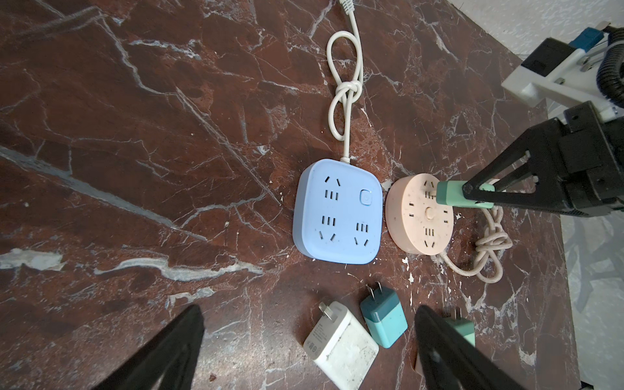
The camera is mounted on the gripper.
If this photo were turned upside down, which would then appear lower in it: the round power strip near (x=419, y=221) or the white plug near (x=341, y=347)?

The round power strip

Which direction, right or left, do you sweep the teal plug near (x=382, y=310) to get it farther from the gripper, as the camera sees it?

Right

